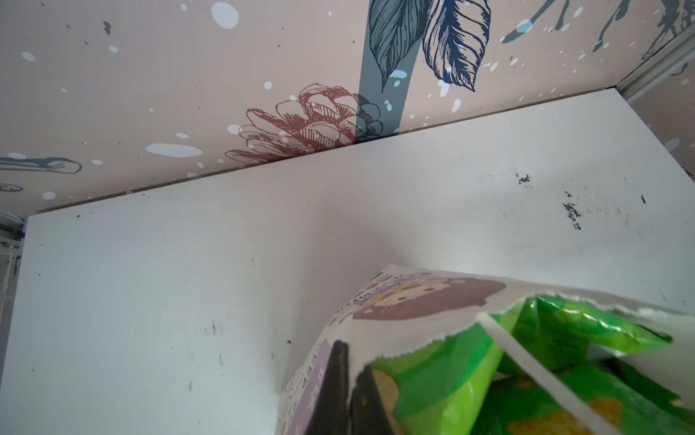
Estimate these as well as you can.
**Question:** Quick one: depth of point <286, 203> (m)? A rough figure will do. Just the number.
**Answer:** 0.39

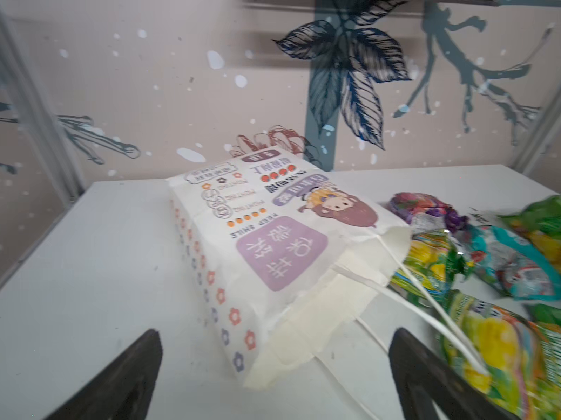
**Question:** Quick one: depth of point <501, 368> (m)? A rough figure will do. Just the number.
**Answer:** 0.23

